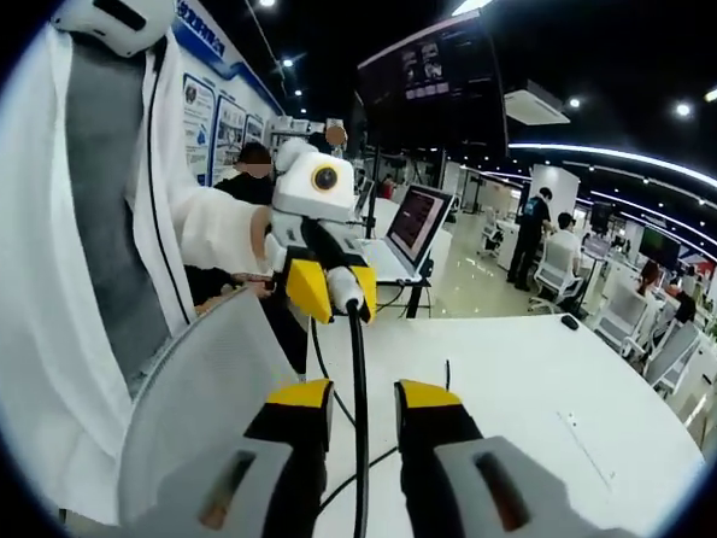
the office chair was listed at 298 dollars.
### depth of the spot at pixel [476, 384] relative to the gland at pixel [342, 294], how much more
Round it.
About 14 inches

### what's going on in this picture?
a gripper's yellow-tipped jaws are over a white table in a busy office, while someone in a white top holds another yellow-tipped gripper with a black cable.

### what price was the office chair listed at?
298 dollars

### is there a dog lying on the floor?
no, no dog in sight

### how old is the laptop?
can't tell from the photo

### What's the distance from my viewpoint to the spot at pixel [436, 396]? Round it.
About 3 inches

